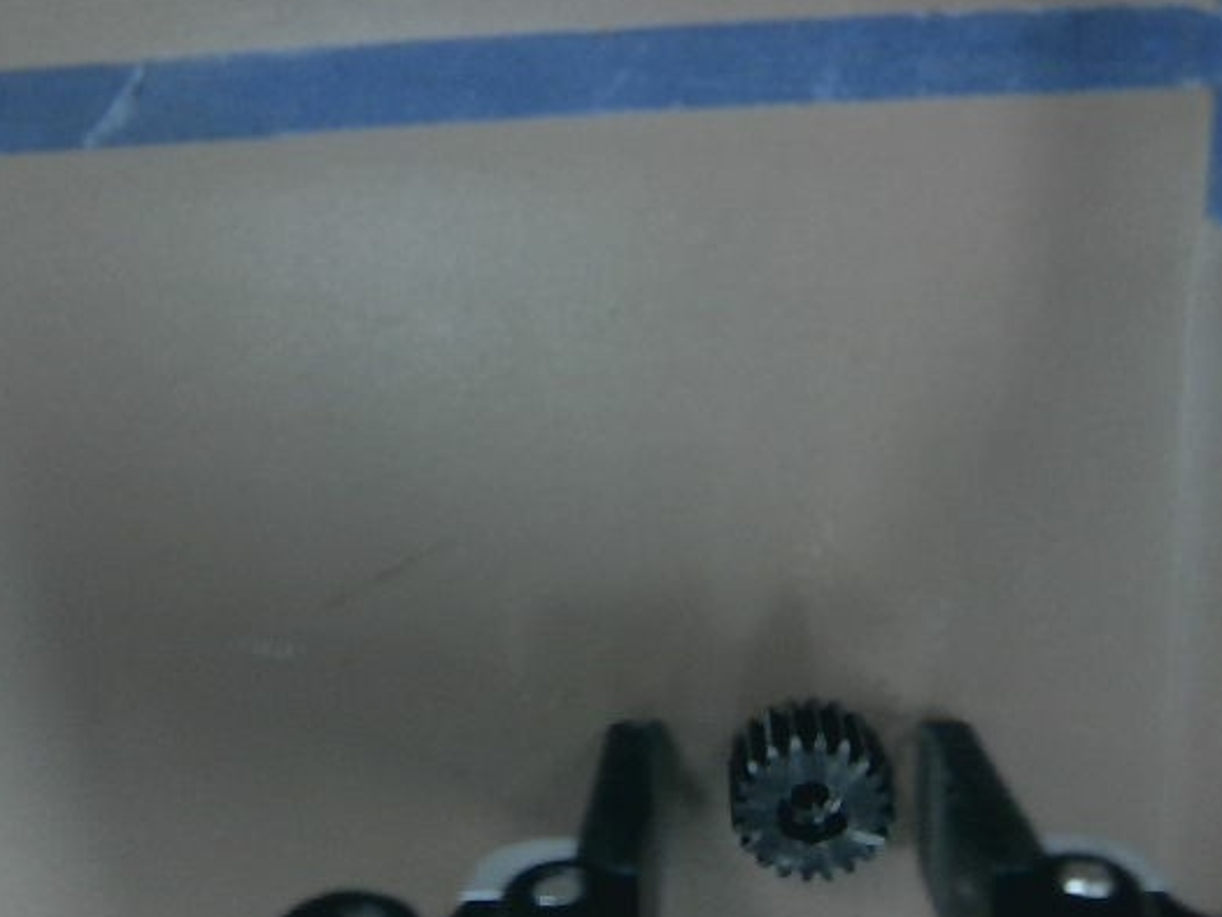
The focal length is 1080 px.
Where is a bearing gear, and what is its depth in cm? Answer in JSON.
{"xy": [808, 790], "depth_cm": 13.7}
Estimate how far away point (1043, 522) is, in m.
0.145
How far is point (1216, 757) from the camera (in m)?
0.153
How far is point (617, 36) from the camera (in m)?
0.132
